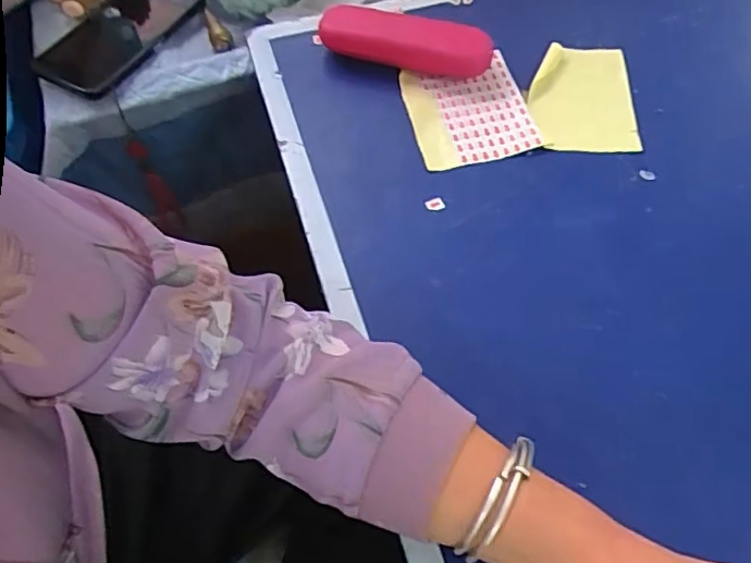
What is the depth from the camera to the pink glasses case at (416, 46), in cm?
54.8
